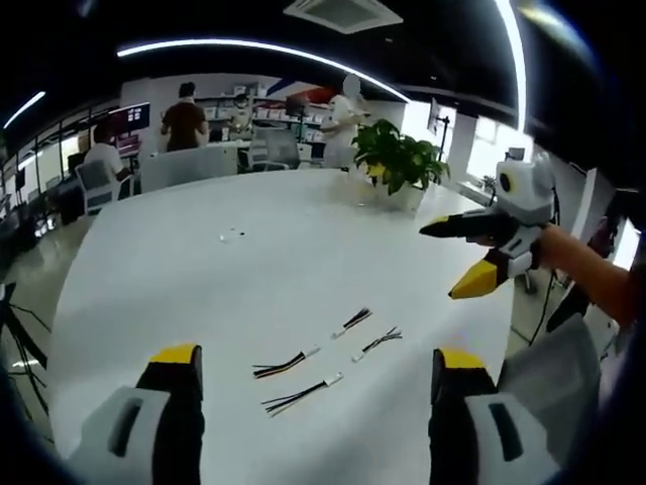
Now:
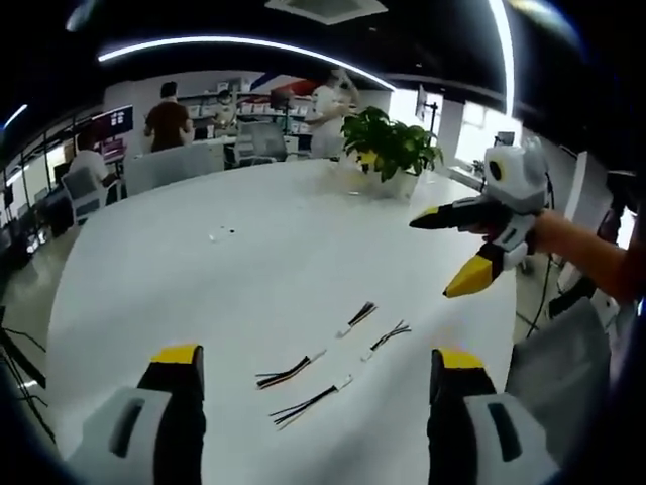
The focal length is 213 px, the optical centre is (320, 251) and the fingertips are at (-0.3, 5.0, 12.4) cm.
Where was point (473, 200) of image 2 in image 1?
[483, 212]
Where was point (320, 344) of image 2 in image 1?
[315, 343]
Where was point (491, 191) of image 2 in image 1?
[500, 203]
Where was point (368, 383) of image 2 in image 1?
[357, 381]
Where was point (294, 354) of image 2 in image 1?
[289, 349]
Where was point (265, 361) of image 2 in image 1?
[262, 355]
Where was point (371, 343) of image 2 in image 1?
[363, 345]
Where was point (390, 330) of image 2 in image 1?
[382, 336]
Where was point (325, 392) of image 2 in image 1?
[316, 386]
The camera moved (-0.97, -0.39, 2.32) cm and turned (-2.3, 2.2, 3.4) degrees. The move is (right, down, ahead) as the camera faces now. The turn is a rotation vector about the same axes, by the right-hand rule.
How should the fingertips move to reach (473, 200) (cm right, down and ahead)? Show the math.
In image 1: (483, 212)
Lens distortion: too large to triangulate
Estimated depth ≈ 22.1 cm
Right of the camera ≈ 20.1 cm
Down from the camera ≈ -6.7 cm
From the fingertips = (right, down, depth) - fingertips = (20.1, -6.7, 22.1) - (-0.3, 5.0, 12.4) = (20.4, -11.7, 9.7) cm
Would closing now pinch that exact spot? no
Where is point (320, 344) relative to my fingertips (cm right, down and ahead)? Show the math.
In image 1: (315, 343)
Lens distortion: small
With the camera's turn undone = (315, 343) rotated by (2.3, -2.2, -3.4) degrees = (312, 333)
Parallax in y = 333 - 344 = -11 px
Pixels from centre = 333 - 251 = 82 px
Depth = (focal length × move down - pixels from centre × move ahead) / parallax = (213 × (-0.39) - 82 × 2.32) / (-11) = (-83.07 - 190.24) / (-11) = -273.31 / (-11) = 24.8 cm
Right of the camera ≈ -0.1 cm
Down from the camera ≈ 11.6 cm
From the fingertips = (right, down, depth) - fingertips = (-0.1, 11.6, 24.8) - (-0.3, 5.0, 12.4) = (0.2, 6.6, 12.4) cm
Would closing now pinch that exact spot? no
